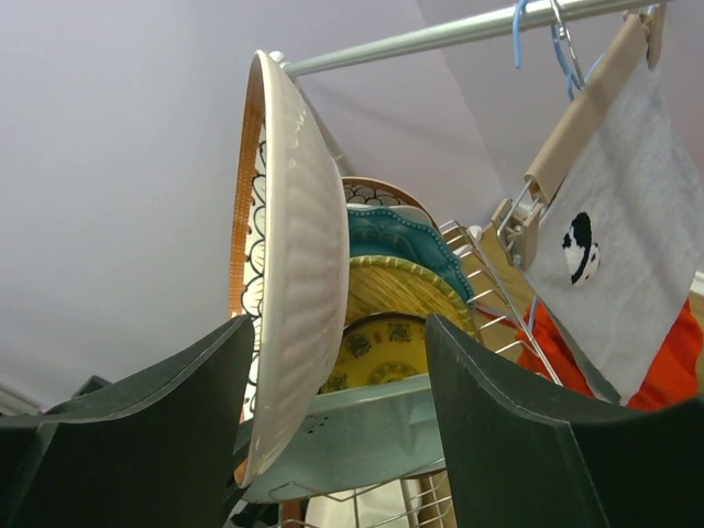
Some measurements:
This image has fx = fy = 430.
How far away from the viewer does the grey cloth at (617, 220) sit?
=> Around 0.387 m.
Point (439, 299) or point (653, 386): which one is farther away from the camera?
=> Point (653, 386).
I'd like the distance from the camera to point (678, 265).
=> Around 0.448 m.
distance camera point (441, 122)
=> Around 0.912 m.
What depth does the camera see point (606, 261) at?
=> Around 0.384 m.
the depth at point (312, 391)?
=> Around 0.167 m.
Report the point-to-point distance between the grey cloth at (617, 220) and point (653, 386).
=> Around 0.225 m.
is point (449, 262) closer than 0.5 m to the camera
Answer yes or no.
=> Yes.
